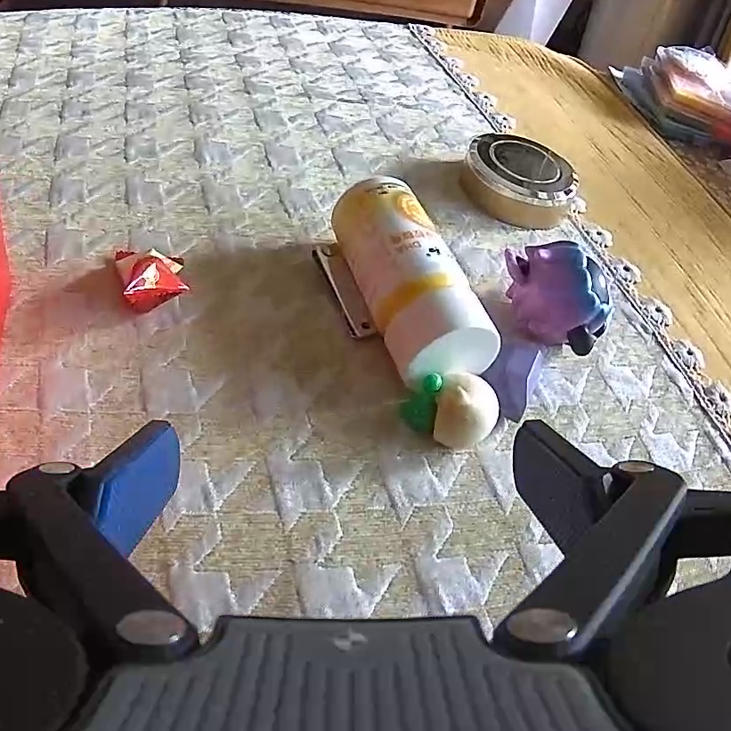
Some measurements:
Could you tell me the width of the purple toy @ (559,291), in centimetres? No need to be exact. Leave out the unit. 5
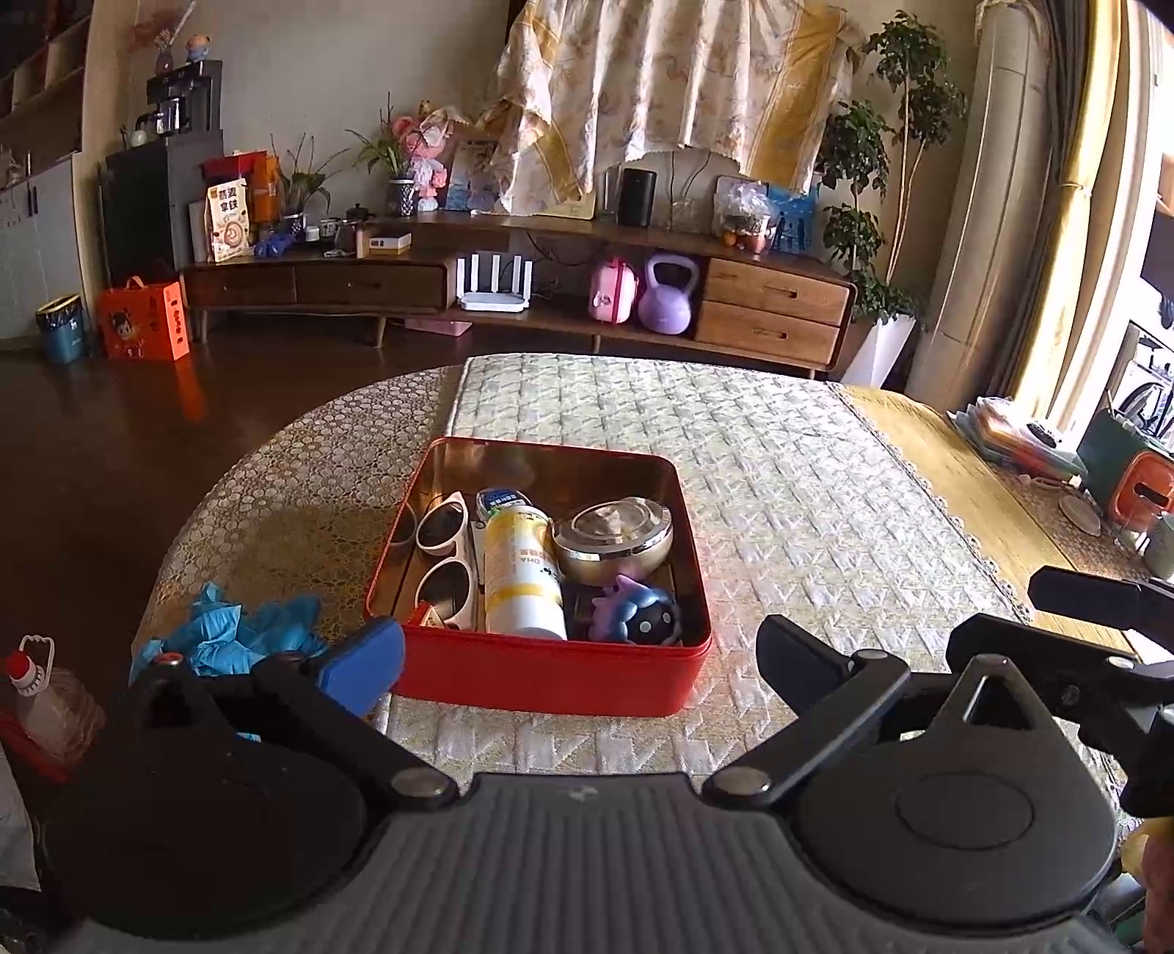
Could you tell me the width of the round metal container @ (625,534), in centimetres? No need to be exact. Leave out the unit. 7
